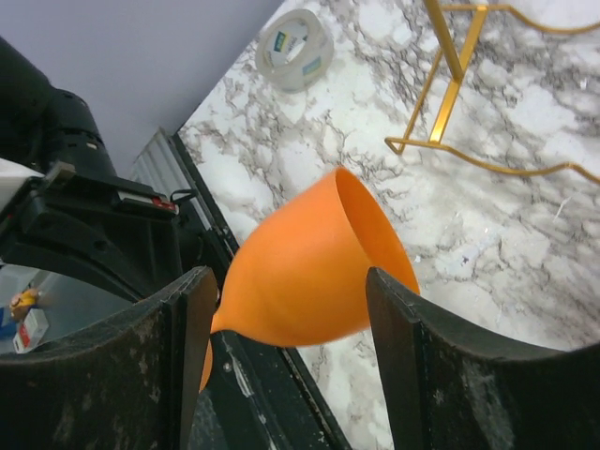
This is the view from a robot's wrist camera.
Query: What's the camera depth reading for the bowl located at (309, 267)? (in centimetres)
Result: 16.3 cm
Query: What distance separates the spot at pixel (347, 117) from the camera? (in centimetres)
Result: 48.0 cm
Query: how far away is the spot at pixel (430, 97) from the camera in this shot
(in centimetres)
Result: 42.2 cm
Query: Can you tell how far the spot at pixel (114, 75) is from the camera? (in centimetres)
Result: 61.1 cm
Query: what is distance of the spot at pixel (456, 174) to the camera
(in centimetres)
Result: 38.4 cm
